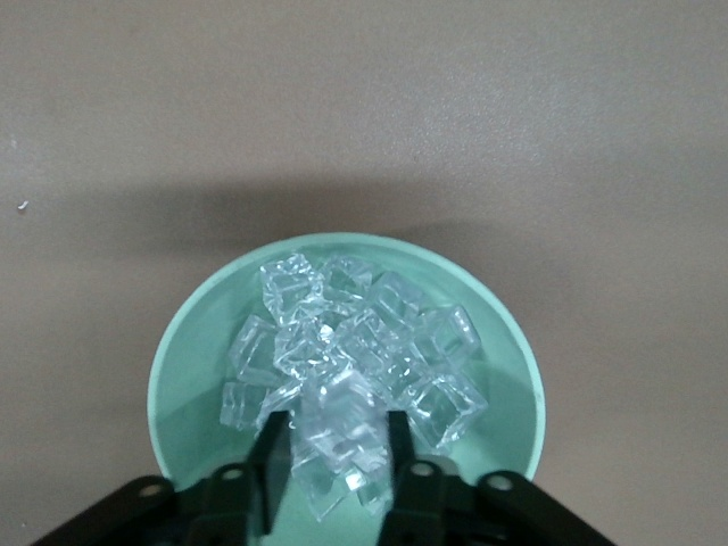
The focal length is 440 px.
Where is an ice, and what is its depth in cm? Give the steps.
Pixel: (254, 346)
Edges: (249, 316), (256, 383)
Size in pixels = √((256 − 249)² + (383 − 316)²) = 67 px
True size ≈ 2.8 cm
Depth = focal length × true size ÷ size in pixels = 440 × 2.8 ÷ 67 = 18.4 cm
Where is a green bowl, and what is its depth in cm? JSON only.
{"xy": [190, 443], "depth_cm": 16.7}
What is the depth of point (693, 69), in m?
0.172
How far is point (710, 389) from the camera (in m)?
0.202
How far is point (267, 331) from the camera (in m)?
0.173
